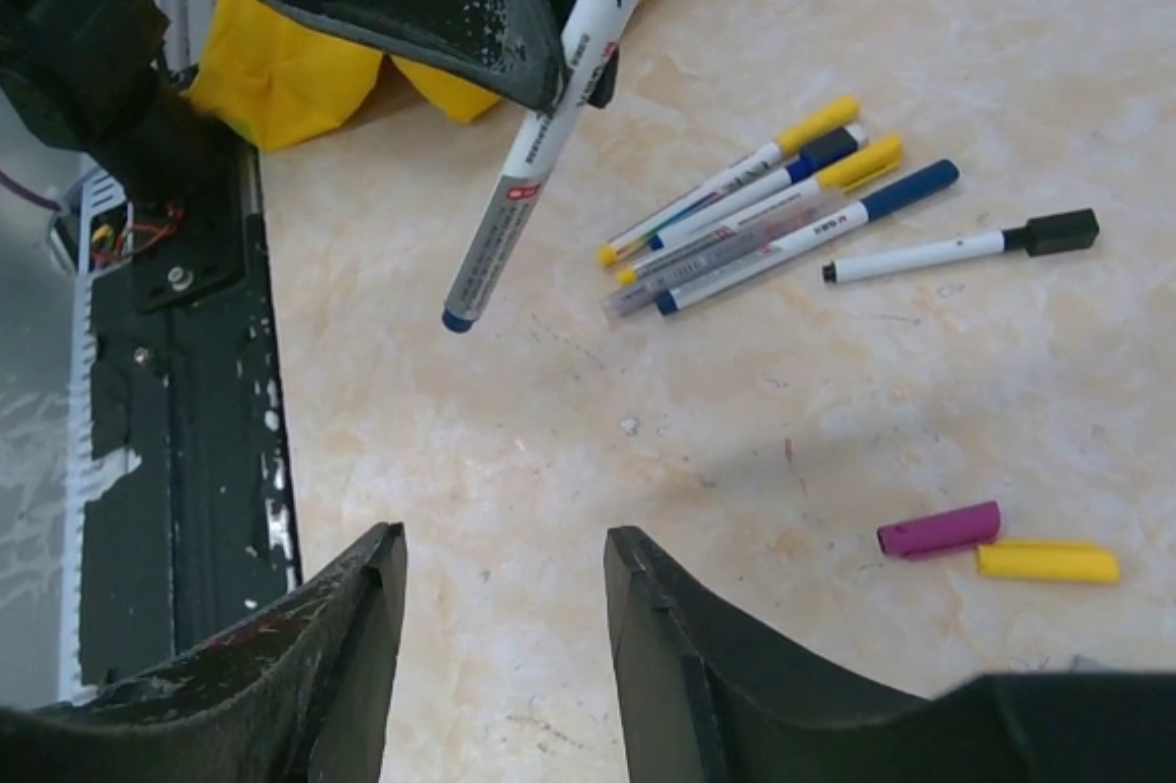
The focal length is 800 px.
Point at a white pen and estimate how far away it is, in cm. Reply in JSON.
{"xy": [1075, 229], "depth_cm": 31.4}
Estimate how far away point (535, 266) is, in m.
0.400
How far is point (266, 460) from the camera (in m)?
0.398
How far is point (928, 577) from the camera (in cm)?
29.0
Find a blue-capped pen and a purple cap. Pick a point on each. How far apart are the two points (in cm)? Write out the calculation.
Blue-capped pen: pixel (940, 175), depth ≈ 34.3 cm
Purple cap: pixel (958, 529), depth ≈ 28.4 cm
Gap in the image plane ≈ 15.0 cm
Depth gap = 34.3 - 28.4 = 5.9 cm
Distance = sqrt(gap in the image plane^2 + depth gap^2) = sqrt(15.0^2 + 5.9^2) = 16.1 cm
